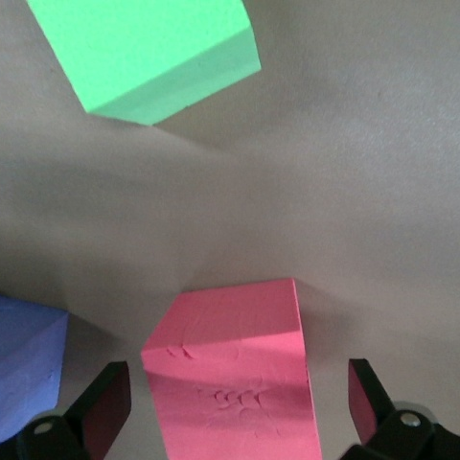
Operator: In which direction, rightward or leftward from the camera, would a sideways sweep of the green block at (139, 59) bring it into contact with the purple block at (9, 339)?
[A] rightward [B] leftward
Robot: B
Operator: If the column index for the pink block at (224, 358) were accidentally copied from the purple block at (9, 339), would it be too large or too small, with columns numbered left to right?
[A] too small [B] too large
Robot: A
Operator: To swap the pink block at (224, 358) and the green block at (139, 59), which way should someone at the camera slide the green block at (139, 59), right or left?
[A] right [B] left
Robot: A
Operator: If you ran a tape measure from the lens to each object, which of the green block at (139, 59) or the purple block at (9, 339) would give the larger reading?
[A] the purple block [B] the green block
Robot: A
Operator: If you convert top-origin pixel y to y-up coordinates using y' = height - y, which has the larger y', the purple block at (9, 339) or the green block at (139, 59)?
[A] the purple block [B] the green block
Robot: B
